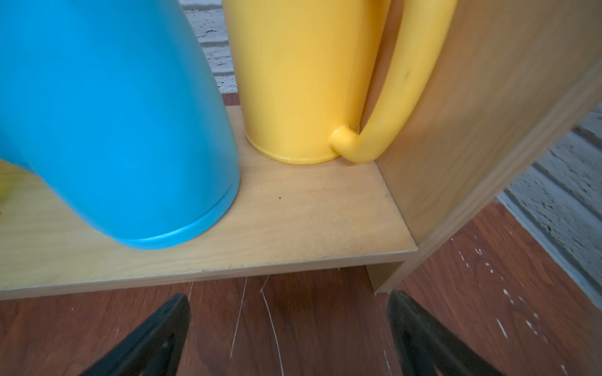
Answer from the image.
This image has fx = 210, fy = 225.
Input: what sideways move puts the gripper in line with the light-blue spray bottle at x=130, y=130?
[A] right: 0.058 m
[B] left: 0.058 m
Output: [B]
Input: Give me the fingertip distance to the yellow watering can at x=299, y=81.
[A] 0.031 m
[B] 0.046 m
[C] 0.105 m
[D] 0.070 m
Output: [C]
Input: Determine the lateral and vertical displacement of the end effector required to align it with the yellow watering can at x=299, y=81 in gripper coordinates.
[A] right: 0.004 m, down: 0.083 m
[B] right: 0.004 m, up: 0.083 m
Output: [B]
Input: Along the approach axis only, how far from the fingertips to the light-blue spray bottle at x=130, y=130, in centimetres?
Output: 1.3 cm
